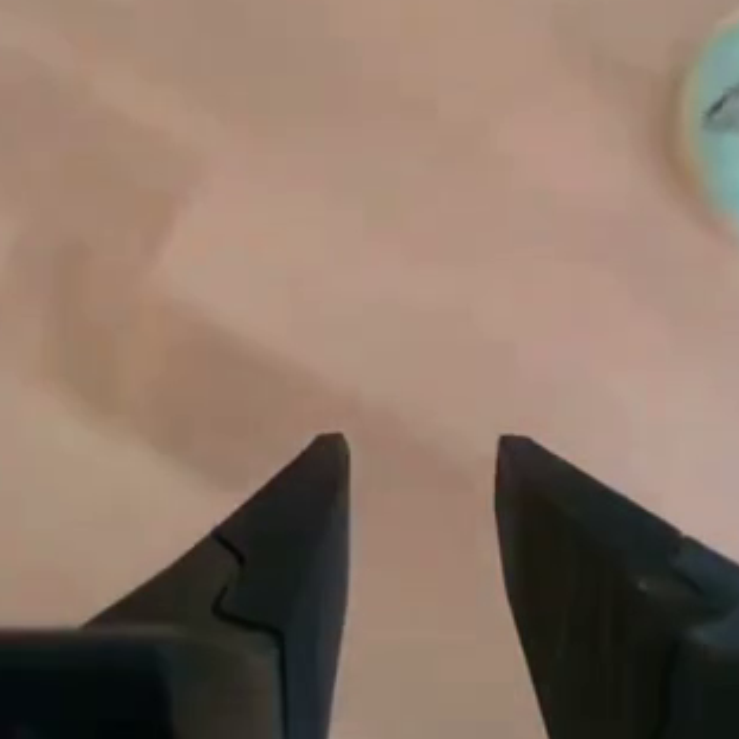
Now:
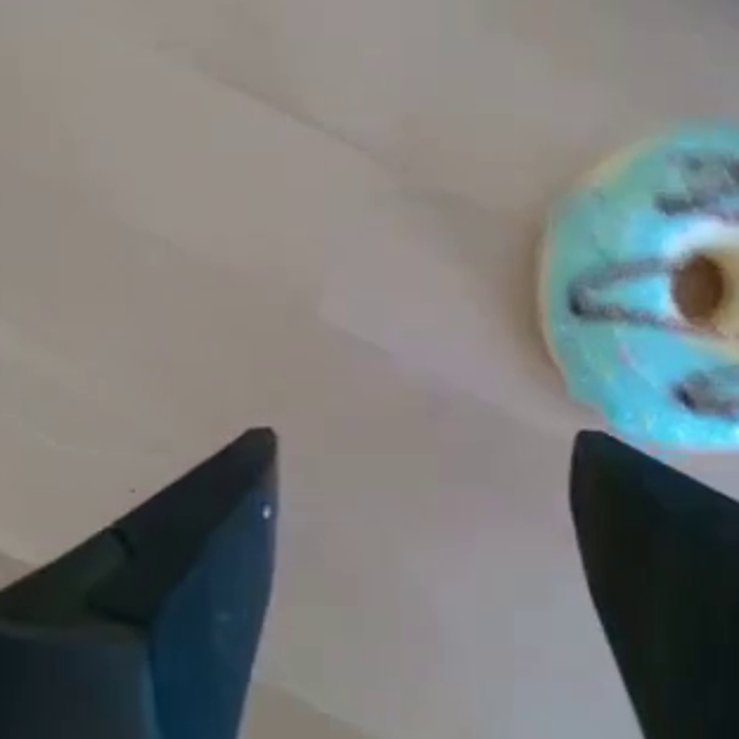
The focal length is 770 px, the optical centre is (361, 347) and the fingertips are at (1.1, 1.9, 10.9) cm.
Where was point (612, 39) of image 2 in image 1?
out of view
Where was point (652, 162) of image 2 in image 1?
out of view
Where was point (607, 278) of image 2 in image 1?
out of view
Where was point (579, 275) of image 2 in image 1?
[713, 99]
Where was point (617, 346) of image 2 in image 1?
out of view
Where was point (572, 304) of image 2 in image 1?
[706, 121]
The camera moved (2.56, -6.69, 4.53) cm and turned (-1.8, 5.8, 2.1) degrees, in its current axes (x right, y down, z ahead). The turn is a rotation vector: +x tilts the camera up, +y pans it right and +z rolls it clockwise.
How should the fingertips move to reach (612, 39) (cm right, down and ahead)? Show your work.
Match in image 1: out of view, so can't triangulate
Depth ≈ 21.3 cm
Right of the camera = (x − centre x) × depth / focal length = (612 − 361) × 21.3 / 770 = 6.9 cm
Down from the camera = (y − centre y) × depth / focal length = (39 − 347) × 21.3 / 770 = -8.5 cm
From the fingertips = (right, down, depth) − fingertips = (6.9, -8.5, 21.3) − (1.1, 1.9, 10.9) = (5.8, -10.4, 10.4) cm
Between the fingers? no
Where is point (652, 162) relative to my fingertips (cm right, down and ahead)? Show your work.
Match in image 1: out of view, so can't triangulate
Depth ≈ 18.6 cm
Right of the camera = (x − centre x) × depth / focal length = (652 − 361) × 18.6 / 770 = 7.0 cm
Down from the camera = (y − centre y) × depth / focal length = (162 − 347) × 18.6 / 770 = -4.5 cm
From the fingertips = (right, down, depth) − fingertips = (7.0, -4.5, 18.6) − (1.1, 1.9, 10.9) = (5.9, -6.4, 7.7) cm
Between the fingers? no
